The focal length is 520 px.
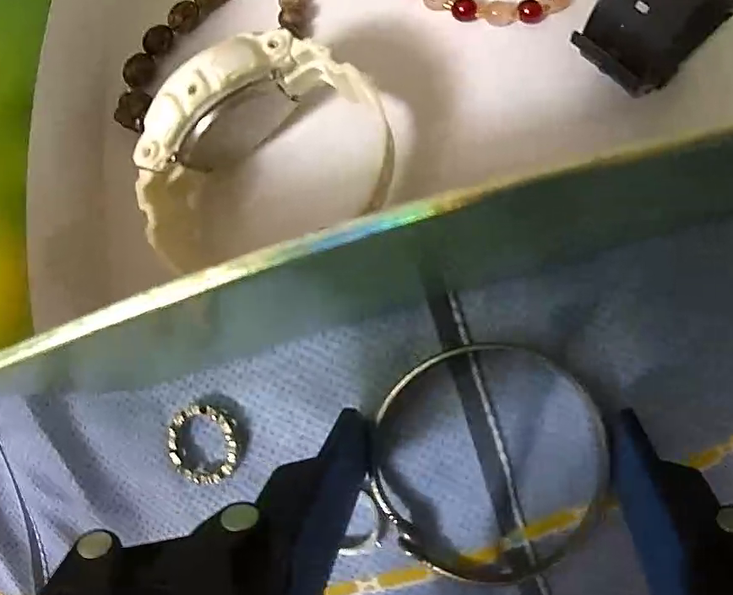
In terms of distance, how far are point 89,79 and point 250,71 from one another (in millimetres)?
82

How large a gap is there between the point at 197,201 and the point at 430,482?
8.6 centimetres

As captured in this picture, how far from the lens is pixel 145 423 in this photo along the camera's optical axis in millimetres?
122

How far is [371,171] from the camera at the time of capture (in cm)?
11.9

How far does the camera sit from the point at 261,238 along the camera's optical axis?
12.2 centimetres

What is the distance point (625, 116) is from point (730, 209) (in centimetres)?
3.5

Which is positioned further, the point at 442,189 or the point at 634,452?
the point at 442,189

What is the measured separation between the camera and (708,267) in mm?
99

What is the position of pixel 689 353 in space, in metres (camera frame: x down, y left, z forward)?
(0.013, -0.069, 0.097)

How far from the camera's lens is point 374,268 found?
7.2 centimetres

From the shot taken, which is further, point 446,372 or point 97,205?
point 97,205

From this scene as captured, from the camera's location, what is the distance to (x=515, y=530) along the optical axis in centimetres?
9.9

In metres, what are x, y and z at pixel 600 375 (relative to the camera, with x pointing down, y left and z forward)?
(0.017, -0.049, 0.101)

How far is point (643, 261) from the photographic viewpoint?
10.3 centimetres

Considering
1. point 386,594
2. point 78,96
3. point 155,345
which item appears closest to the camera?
point 155,345

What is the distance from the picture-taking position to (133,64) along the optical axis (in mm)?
140

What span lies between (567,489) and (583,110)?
0.088 meters
